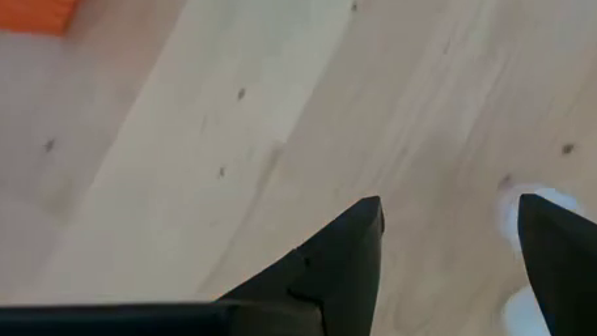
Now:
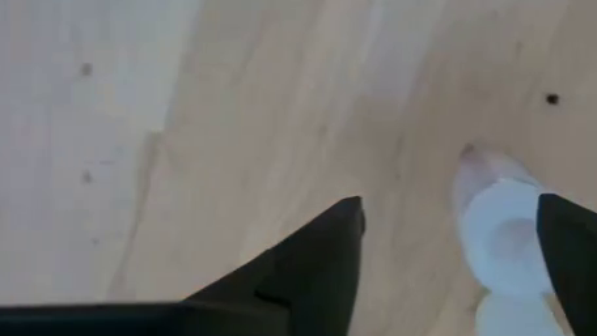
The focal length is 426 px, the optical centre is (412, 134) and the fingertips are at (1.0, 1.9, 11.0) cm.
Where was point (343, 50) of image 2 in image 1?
[423, 102]
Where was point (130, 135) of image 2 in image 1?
[260, 143]
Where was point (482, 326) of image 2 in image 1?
[508, 317]
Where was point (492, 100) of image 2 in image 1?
[526, 146]
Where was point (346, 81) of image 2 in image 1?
[421, 124]
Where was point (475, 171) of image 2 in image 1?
[509, 200]
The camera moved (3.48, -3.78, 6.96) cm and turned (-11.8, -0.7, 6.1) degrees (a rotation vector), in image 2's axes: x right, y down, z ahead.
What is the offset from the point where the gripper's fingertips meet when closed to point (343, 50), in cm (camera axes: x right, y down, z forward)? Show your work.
Same point in image 1: (423, 102)
Lens distortion: small
Corrected for the turn = (423, 102) rotated by (11.8, 0.7, -6.1) degrees = (420, 10)
Disparity in x = 420 - 343 = 77 px
Pixels from centre = 420 - 412 = 8 px
Depth = (focal length * move right - pixels from centre * move ahead) / disparity = (426 * 3.48 - 8 * 6.96) / 77 = (1482.48 - 55.68) / 77 = 1426.8 / 77 = 18.5 cm
Right of the camera = (x - centre x) * depth / focal length = (343 - 412) * 18.5 / 426 = -3.0 cm
Down from the camera = (y - centre y) * depth / focal length = (50 - 134) * 18.5 / 426 = -3.6 cm
From the fingertips = (right, down, depth) - fingertips = (-3.0, -3.6, 18.5) - (1.0, 1.9, 11.0) = (-4.0, -5.5, 7.5) cm
Between the fingers? no
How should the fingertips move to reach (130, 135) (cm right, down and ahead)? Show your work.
Same point in image 1: (260, 143)
Lens distortion: small
Corrected for the turn = (260, 143) rotated by (11.8, 0.7, -6.1) degrees = (261, 71)
Disparity in x = 261 - 130 = 131 px
Pixels from centre = 261 - 412 = -151 px
Depth = (focal length * move right - pixels from centre * move ahead) / disparity = (426 * 3.48 - (-151) * 6.96) / 131 = (1482.48 - (-1050.96)) / 131 = 2533.44 / 131 = 19.3 cm
Right of the camera = (x - centre x) * depth / focal length = (130 - 412) * 19.3 / 426 = -12.8 cm
Down from the camera = (y - centre y) * depth / focal length = (135 - 134) * 19.3 / 426 = 0.0 cm
From the fingertips = (right, down, depth) - fingertips = (-12.8, 0.0, 19.3) - (1.0, 1.9, 11.0) = (-13.8, -1.9, 8.3) cm
Between the fingers? no
